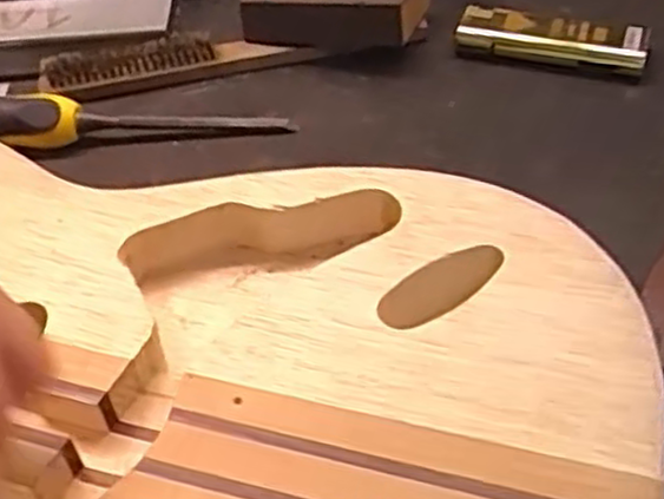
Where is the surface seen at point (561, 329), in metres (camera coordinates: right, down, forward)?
(0.086, 0.030, 0.323)

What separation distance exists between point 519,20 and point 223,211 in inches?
9.56

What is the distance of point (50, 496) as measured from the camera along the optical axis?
30.1 cm

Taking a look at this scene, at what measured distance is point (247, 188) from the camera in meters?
0.387

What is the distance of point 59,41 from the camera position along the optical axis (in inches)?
20.24

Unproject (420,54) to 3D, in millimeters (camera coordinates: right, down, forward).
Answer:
(54, -118, 520)

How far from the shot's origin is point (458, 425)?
29.9cm

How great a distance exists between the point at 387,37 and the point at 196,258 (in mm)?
194

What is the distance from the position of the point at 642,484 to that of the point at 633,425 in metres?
0.022

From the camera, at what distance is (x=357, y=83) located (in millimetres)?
506

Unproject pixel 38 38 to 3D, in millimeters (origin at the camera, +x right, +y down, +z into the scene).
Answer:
(-178, -128, 515)

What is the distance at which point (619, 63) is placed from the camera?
19.47 inches

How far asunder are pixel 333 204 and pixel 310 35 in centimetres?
16.8

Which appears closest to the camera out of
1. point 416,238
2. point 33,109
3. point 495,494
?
point 495,494

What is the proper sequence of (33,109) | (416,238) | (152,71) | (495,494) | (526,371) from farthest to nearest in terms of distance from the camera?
1. (152,71)
2. (33,109)
3. (416,238)
4. (526,371)
5. (495,494)

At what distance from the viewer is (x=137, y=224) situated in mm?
375

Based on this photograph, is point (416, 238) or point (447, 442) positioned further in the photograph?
point (416, 238)

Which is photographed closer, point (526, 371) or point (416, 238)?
point (526, 371)

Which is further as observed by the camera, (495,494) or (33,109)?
(33,109)

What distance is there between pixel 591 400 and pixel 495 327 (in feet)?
0.144

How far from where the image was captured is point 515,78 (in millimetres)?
505

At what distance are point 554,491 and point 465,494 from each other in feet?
0.094

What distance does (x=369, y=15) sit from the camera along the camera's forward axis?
0.492 m
